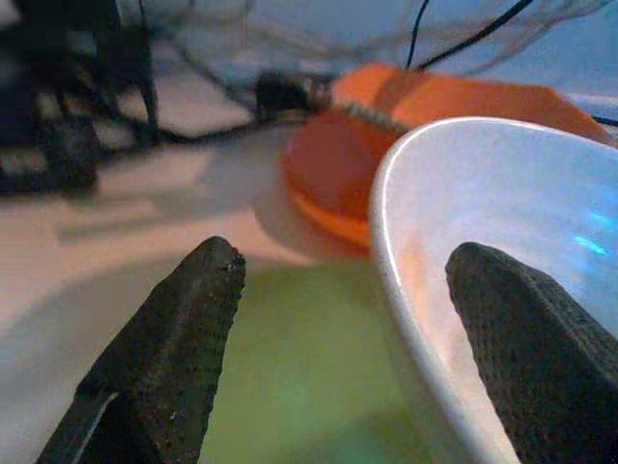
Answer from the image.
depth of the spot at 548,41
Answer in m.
0.387 m.

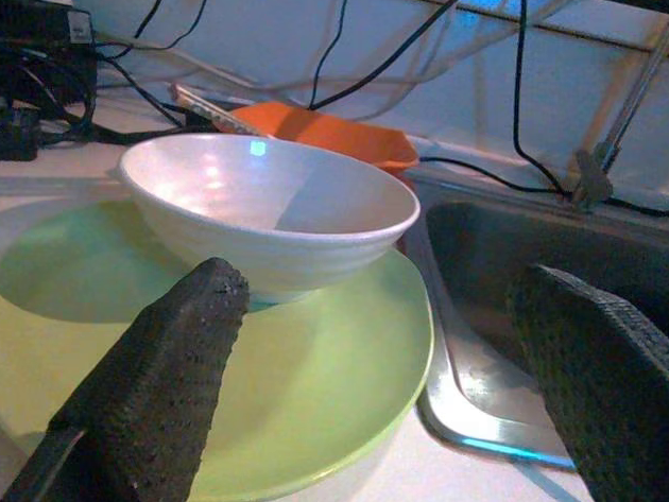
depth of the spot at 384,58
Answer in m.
0.535 m.

